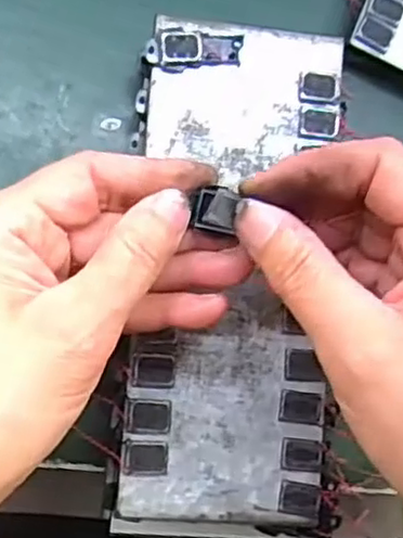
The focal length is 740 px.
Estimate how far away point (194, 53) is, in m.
0.302
